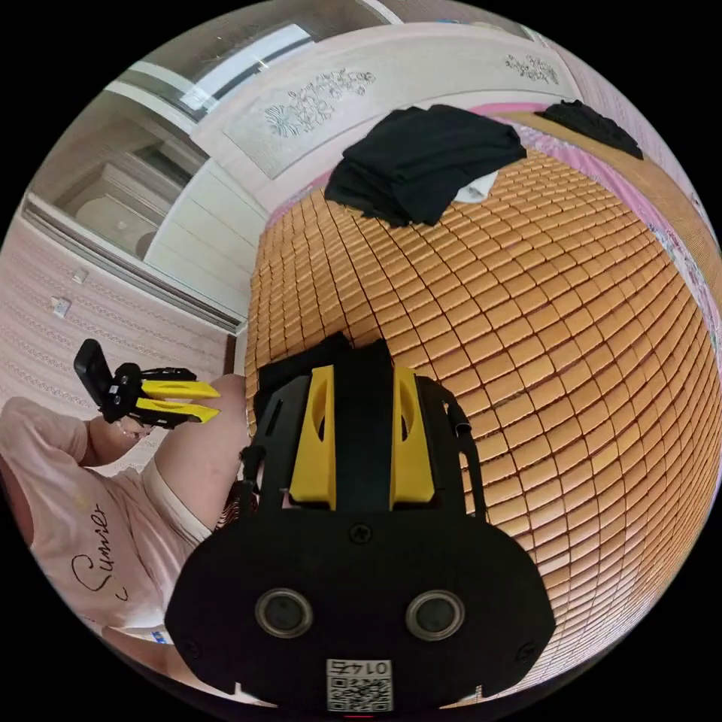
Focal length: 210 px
In this image, is the surface at x=320, y=533 over 2.6 cm away from the camera?
Answer: Yes.
Which of these two is further from the camera: the surface at x=437, y=219, the surface at x=416, y=474?
Answer: surface at x=437, y=219
how far away is the surface at x=335, y=548 from the camera in this shot
(in centimeters) Digits only.
Answer: 4
Is the surface at x=403, y=217 more in the foreground than the surface at x=265, y=535?
Answer: No.
More than 4.7 cm between the camera and the surface at x=428, y=428?
Answer: Yes.
